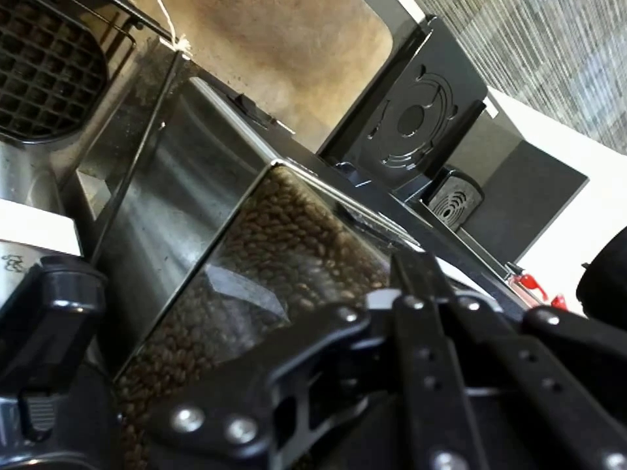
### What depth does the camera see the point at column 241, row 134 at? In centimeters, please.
I'd estimate 34 centimeters.

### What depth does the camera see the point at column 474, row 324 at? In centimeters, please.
I'd estimate 12 centimeters.

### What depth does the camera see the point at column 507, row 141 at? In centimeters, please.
I'd estimate 91 centimeters.

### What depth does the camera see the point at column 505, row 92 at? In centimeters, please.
I'd estimate 218 centimeters.

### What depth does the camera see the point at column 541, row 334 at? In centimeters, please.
I'd estimate 11 centimeters.

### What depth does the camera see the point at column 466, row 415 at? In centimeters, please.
I'd estimate 8 centimeters.

